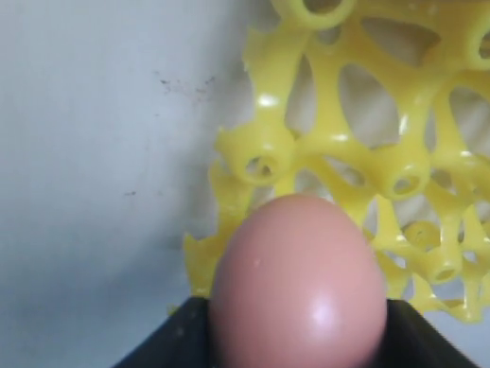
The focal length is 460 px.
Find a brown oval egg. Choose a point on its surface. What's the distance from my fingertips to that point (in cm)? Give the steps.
Where the fingertips would meet: pixel (299, 331), depth ≈ 12.0 cm
Brown oval egg: pixel (299, 305), depth ≈ 9.8 cm
Forward = object depth - fingertip depth = 9.8 - 12.0 = -2.2 cm
Right of the fingertips ≈ 0.0 cm
Down from the fingertips ≈ -1.1 cm
Straight-line distance = √(forward² + right² + down²) = √((-2.2)² + 0.0² + (-1.1)²) = 2.5 cm
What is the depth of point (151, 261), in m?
0.210
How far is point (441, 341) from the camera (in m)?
0.095
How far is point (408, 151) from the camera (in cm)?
14.4
